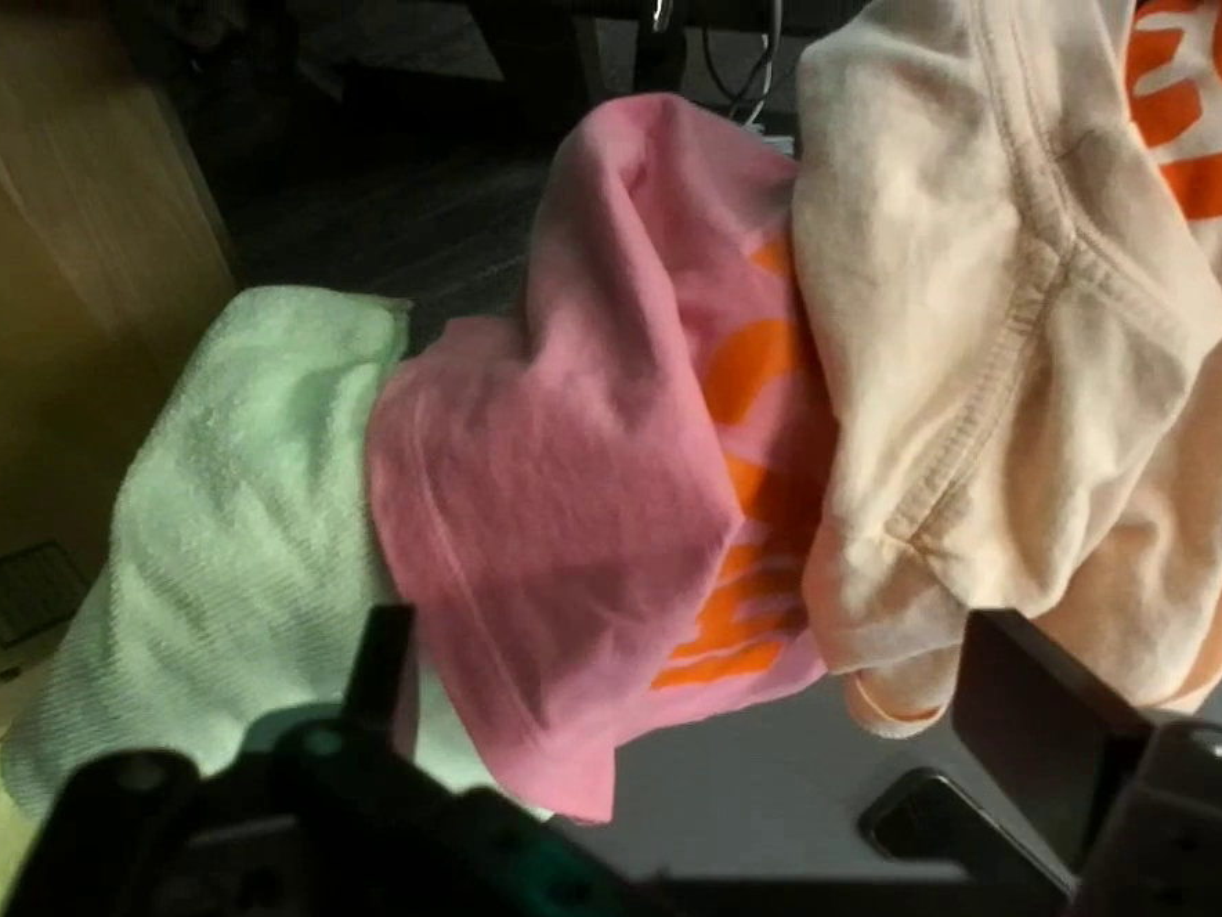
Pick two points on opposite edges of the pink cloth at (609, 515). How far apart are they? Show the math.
Real span: about 16.1 cm
Edge pixels: (555, 161), (643, 732)
Span in the image = sqrt((643 - 555)^2 + (732 - 161)^2) = 578 px
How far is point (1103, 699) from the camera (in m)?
0.127
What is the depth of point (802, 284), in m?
0.227
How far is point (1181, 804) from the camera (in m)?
0.097
